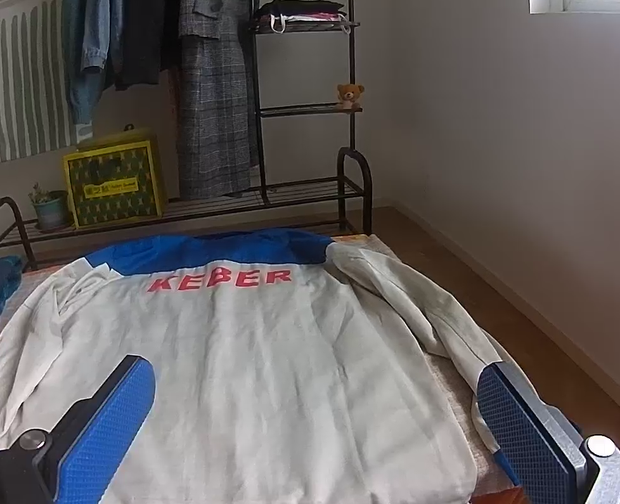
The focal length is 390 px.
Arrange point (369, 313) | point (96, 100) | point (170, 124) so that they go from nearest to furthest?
point (369, 313), point (96, 100), point (170, 124)

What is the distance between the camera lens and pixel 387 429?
39.7 cm

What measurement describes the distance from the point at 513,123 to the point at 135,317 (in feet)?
3.699

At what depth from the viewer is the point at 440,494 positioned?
32.8cm

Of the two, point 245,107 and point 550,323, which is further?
point 245,107

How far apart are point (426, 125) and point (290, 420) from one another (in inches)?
55.92

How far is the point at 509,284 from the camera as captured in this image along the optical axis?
3.839 ft

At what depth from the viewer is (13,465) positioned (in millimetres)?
56

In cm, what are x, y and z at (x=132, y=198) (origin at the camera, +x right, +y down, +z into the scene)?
(-59.6, -17.6, 121.1)

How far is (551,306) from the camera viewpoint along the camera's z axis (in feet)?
3.217

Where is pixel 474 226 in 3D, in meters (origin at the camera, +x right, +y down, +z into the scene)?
(0.596, -0.091, 1.334)

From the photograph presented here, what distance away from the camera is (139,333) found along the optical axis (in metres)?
0.554

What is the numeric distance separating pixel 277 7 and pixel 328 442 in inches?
47.28

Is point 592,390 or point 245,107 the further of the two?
point 245,107

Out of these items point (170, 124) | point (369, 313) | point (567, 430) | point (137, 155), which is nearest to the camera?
point (567, 430)

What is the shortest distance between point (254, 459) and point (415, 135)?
5.106 feet

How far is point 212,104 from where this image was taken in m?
1.084

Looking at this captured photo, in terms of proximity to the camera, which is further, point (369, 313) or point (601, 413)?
point (601, 413)

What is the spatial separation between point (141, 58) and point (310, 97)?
86.9 cm

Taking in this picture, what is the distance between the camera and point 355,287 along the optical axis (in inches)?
26.24

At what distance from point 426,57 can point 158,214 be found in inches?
47.32

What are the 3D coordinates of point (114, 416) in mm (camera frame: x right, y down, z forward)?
(-51, 43, 87)

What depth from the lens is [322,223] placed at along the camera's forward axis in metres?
1.686
